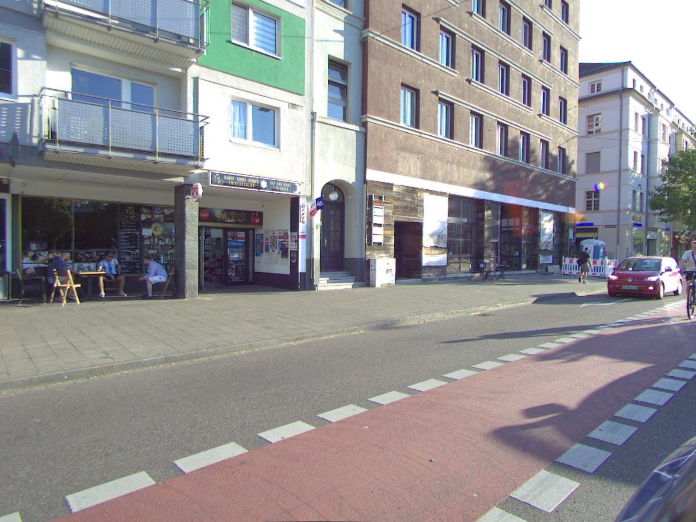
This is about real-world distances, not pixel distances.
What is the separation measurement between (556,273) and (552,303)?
13.5m

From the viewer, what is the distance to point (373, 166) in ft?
54.6

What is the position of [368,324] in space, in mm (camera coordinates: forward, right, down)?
(9013, 412, 1271)

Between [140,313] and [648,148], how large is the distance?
47472 millimetres

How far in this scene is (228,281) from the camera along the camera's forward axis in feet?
52.5

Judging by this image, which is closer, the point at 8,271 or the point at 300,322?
the point at 300,322

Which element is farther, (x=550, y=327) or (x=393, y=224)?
(x=393, y=224)

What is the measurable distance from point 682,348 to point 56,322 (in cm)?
1080

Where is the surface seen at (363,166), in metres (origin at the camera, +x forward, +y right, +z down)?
(16.40, 0.58, -3.45)

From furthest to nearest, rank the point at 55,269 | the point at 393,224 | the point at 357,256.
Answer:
1. the point at 393,224
2. the point at 357,256
3. the point at 55,269

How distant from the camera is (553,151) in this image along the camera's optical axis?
1084 inches

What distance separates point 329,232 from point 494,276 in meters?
9.70

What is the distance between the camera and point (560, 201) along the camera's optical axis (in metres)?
28.5

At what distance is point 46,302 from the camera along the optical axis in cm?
1020

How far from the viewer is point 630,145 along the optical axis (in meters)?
38.8

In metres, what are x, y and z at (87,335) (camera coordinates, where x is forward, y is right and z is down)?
(6.98, -4.37, 1.20)

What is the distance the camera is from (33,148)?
917 cm

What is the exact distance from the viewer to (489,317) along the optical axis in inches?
424

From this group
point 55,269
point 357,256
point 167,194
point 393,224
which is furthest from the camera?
point 393,224

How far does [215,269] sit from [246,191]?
5.00 meters

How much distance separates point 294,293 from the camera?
13.5m

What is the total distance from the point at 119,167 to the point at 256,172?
3.92m

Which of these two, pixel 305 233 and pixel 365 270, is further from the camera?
pixel 365 270
